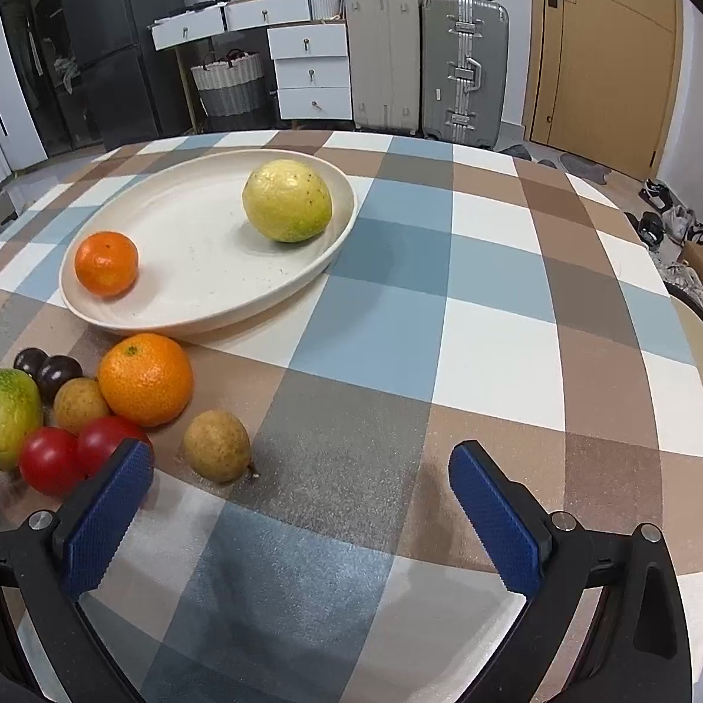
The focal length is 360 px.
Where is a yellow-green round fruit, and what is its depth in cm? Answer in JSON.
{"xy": [287, 201], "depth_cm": 18.8}
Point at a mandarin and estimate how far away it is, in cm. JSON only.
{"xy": [105, 263], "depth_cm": 18.5}
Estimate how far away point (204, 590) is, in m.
0.102
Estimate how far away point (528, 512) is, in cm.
6.5
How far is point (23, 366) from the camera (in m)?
0.149
